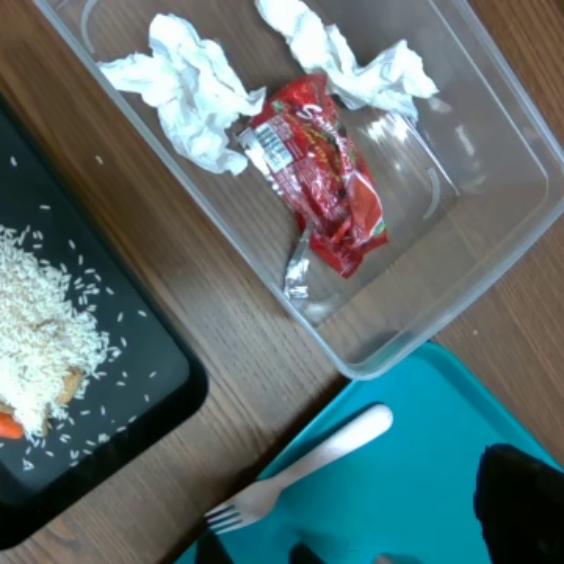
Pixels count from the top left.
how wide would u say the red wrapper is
2.4 in
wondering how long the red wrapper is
4.9 in
